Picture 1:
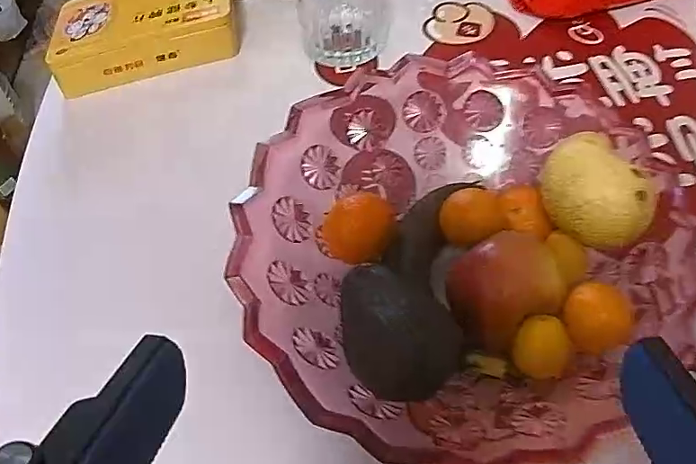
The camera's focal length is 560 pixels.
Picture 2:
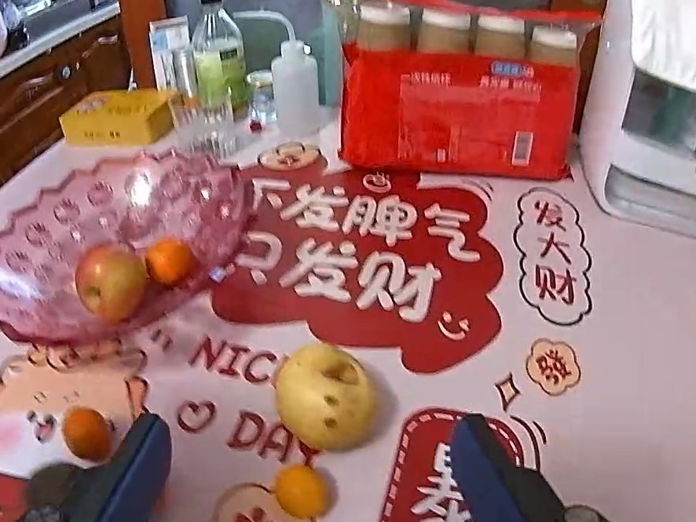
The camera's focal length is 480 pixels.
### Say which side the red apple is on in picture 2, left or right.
left

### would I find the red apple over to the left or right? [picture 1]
right

